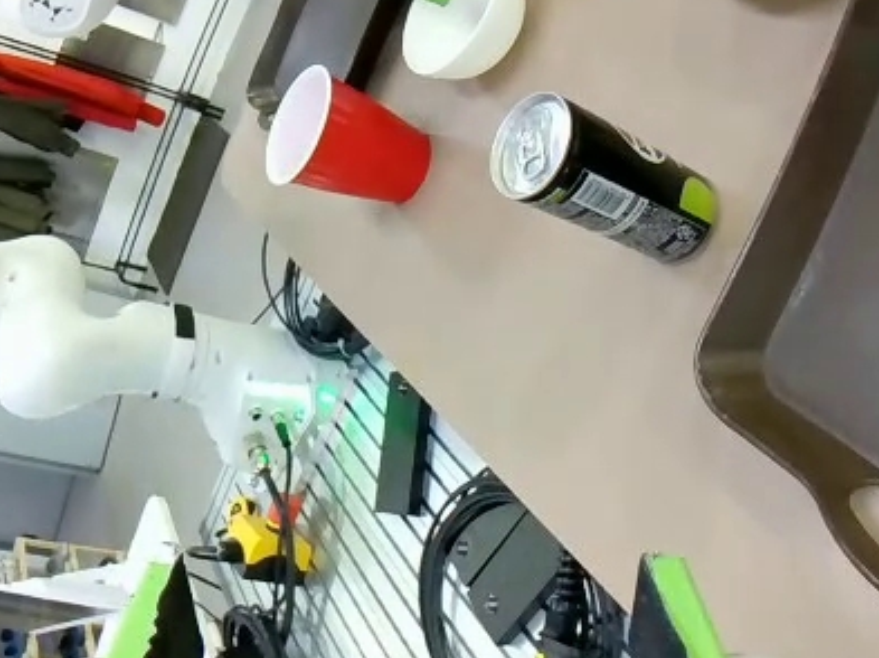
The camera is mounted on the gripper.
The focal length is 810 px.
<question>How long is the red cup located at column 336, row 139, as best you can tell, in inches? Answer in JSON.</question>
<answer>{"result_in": 4.9}</answer>
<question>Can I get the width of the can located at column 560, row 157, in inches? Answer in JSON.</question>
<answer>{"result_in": 2.0}</answer>
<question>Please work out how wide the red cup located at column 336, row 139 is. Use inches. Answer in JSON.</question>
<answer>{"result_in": 3.0}</answer>
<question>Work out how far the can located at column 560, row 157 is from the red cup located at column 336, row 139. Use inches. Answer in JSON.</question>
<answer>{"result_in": 10.4}</answer>
